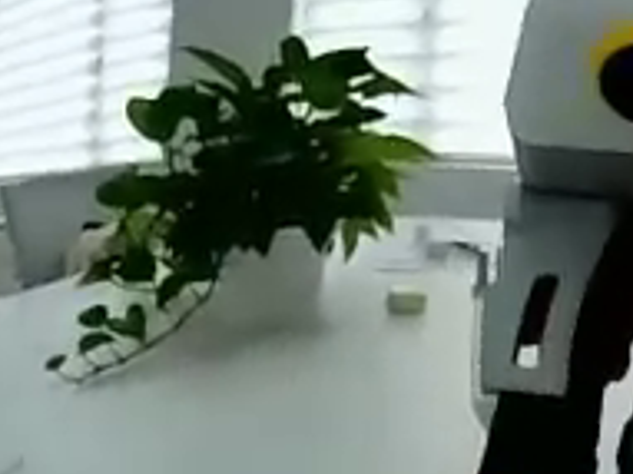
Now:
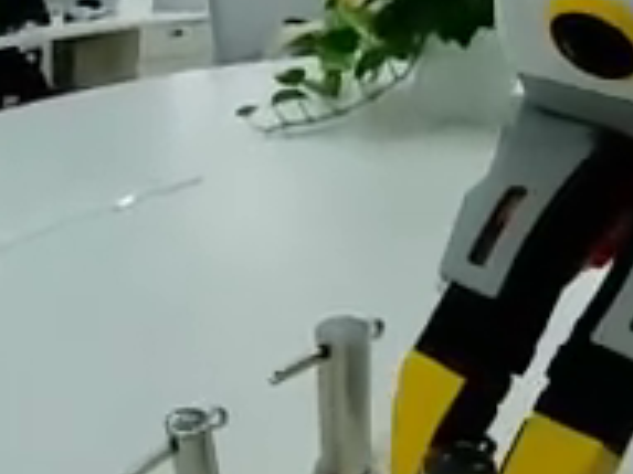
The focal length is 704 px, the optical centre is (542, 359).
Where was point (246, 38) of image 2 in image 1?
[46, 249]
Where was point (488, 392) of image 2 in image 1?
moved
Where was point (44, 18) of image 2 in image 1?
out of view
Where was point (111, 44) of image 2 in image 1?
out of view
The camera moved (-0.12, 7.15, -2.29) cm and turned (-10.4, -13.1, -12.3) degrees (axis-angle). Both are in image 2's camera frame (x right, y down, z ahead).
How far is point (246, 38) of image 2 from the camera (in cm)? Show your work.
In image 1: (46, 249)
Lens distortion: too large to triangulate
Estimated depth ≈ 146.8 cm
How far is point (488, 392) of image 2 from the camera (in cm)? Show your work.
In image 1: it moved, so can't triangulate
Estimated depth ≈ 19.2 cm
